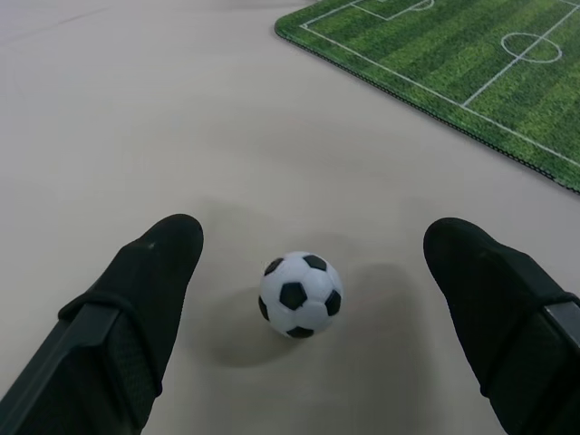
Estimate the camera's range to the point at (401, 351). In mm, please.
95 millimetres
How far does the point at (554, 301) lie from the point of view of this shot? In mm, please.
62 millimetres
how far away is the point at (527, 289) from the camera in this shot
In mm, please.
64 millimetres
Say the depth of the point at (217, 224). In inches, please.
4.8 inches
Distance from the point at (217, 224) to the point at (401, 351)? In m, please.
0.070 metres
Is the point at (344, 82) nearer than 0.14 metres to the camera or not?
no
